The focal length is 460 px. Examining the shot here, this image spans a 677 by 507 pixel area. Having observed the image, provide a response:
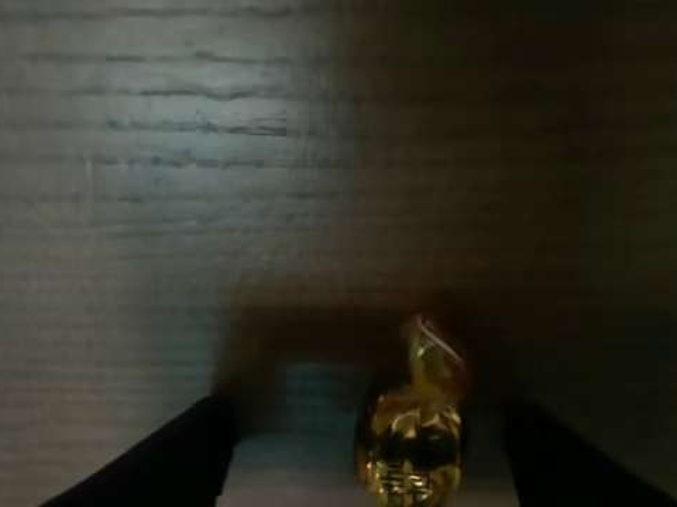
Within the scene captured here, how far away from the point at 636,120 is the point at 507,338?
0.046 meters

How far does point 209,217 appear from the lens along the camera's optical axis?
8.6 cm

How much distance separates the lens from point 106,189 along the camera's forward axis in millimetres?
85

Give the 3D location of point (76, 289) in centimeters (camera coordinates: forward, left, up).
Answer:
(9.2, 5.0, -0.7)

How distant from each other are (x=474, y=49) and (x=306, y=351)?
6.3 cm

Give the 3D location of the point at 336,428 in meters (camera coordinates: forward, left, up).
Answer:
(0.098, 0.000, -0.038)

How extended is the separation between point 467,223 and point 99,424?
0.087m

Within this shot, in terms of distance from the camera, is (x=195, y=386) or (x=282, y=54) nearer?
(x=282, y=54)

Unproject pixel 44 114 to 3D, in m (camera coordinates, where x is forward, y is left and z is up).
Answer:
(0.082, 0.049, 0.023)

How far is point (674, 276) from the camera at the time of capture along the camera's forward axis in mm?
83

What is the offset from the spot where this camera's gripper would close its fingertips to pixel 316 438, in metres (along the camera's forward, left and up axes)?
(0.001, 0.013, -0.008)

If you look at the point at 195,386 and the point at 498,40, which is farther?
the point at 195,386

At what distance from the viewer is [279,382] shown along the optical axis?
0.096 meters

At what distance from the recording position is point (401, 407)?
0.262 feet

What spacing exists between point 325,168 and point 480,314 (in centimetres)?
4.1

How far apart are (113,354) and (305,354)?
39 millimetres

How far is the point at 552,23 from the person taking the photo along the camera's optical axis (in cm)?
7.2

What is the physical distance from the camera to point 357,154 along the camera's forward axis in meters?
0.080

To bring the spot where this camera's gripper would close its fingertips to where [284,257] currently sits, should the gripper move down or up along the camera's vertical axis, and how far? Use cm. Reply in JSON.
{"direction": "up", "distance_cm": 3.1}

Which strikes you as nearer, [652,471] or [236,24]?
[236,24]

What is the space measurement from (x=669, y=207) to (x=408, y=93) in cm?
5.2

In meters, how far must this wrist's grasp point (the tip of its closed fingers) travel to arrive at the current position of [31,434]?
0.074

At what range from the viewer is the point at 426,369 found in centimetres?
8.0

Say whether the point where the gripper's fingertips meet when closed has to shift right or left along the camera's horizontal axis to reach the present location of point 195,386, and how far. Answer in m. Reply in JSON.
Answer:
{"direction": "left", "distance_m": 0.037}

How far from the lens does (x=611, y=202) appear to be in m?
0.080
